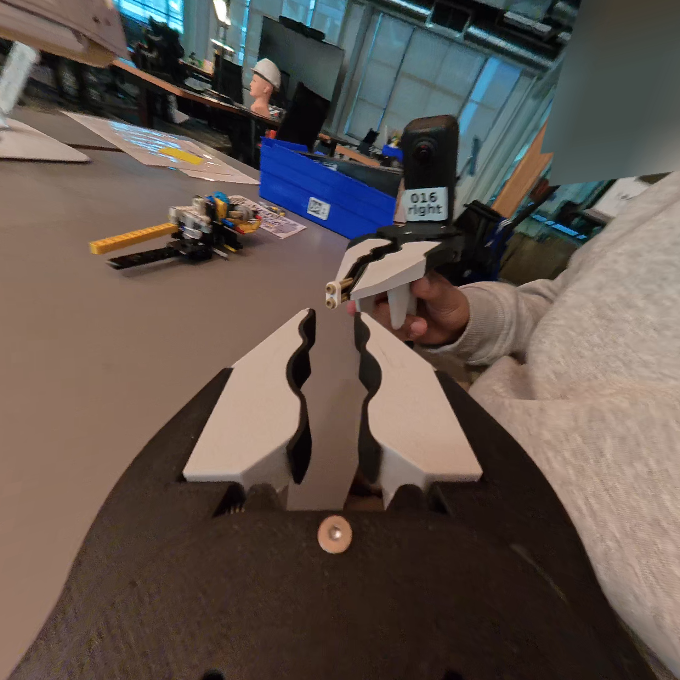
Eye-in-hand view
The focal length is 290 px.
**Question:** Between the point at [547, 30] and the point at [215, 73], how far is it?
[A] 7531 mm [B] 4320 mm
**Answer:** B

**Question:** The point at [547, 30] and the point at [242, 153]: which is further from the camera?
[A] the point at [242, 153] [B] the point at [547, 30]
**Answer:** B

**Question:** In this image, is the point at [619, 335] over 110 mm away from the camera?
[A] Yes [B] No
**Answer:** A

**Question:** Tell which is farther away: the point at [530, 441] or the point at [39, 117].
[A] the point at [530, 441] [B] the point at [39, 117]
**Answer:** B

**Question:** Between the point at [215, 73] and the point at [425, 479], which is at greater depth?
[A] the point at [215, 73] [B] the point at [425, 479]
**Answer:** A

